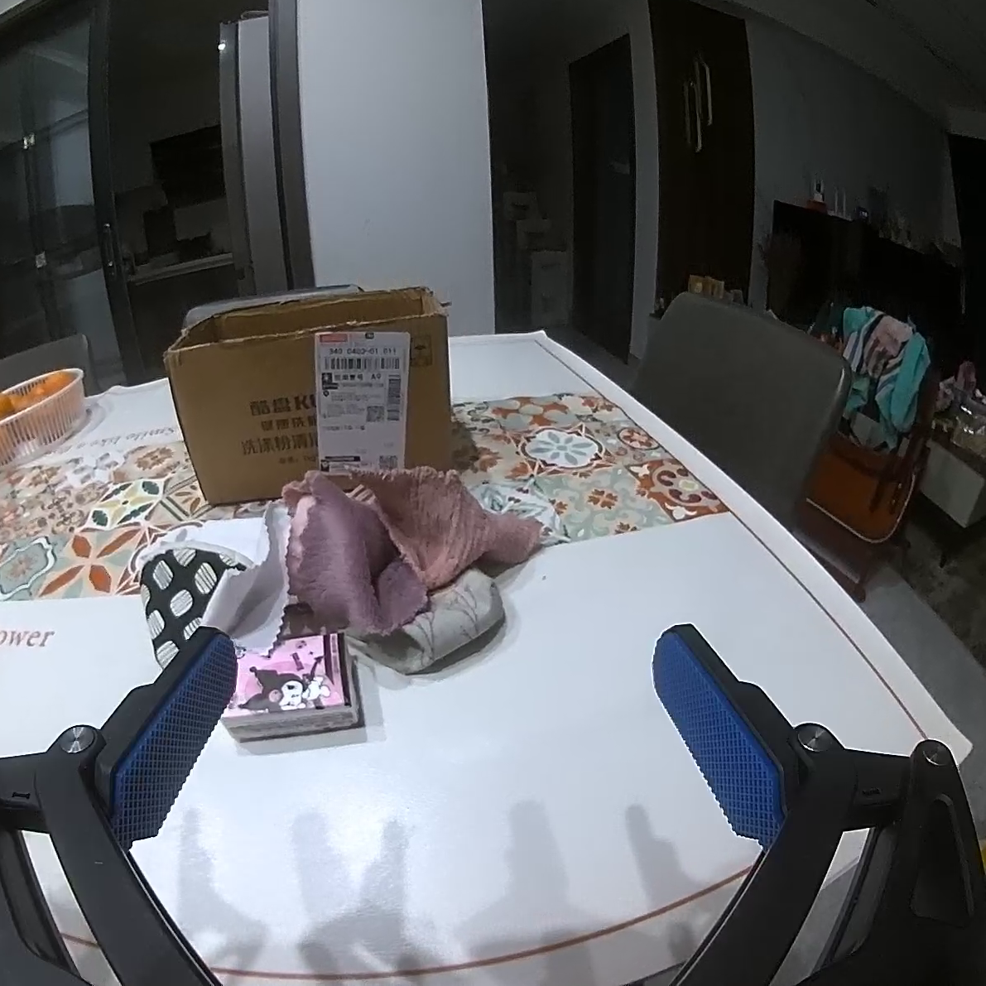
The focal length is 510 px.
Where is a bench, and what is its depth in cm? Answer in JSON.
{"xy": [519, 780], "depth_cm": 21.7}
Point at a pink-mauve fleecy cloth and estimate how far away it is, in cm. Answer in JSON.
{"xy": [387, 548], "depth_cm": 31.2}
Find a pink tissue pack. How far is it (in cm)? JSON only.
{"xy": [291, 693], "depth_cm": 23.4}
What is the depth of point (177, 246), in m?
3.18
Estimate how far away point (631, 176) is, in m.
2.42
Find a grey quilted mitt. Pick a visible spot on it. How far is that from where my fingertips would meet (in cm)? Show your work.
Where the fingertips would meet: pixel (447, 620), depth ~ 12.9 cm
Grey quilted mitt: pixel (453, 631), depth ~ 27.4 cm
Ahead = object depth - fingertip depth = 27.4 - 12.9 = 14.5 cm
Right of the fingertips ~ 0.5 cm
Down from the fingertips ~ 4.7 cm
Straight-line distance = sqrt(ahead**2 + right**2 + down**2) = sqrt(14.5**2 + 0.5**2 + 4.7**2) = 15.3 cm
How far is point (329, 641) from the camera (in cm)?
26.1
